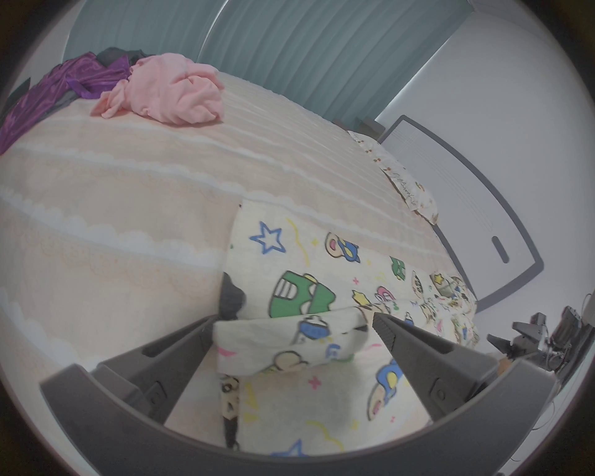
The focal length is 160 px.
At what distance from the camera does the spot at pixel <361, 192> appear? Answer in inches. Approx. 13.2 in.
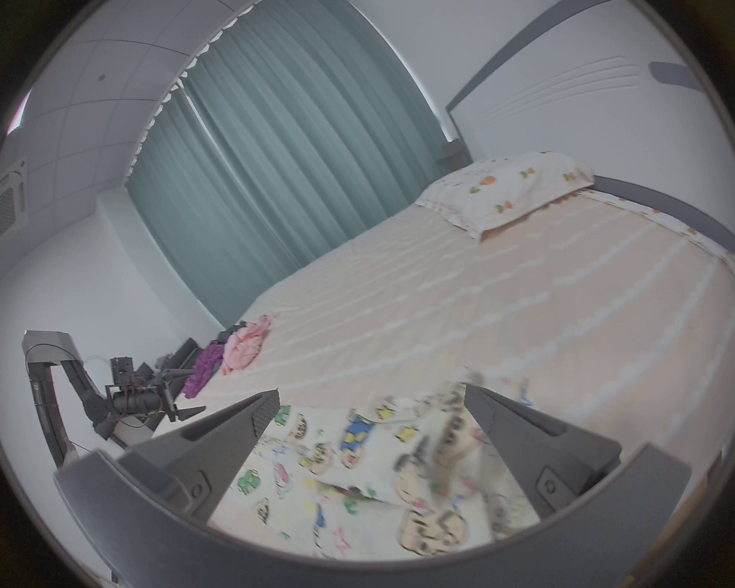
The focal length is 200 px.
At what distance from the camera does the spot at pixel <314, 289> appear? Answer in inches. Approx. 32.6 in.
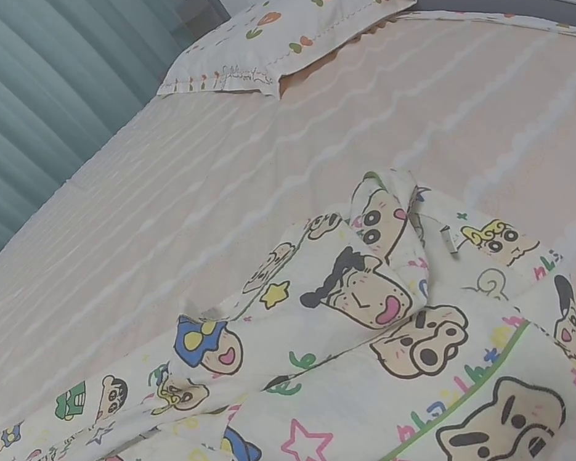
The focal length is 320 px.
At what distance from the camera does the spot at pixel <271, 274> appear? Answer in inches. Approx. 9.0 in.
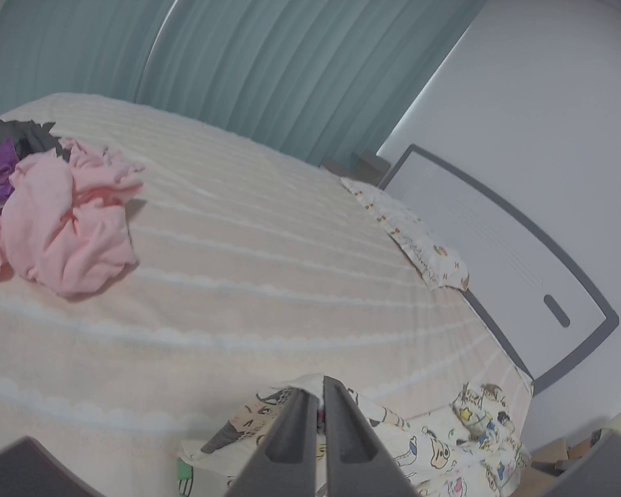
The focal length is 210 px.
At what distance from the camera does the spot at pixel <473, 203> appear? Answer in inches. Approx. 34.9 in.
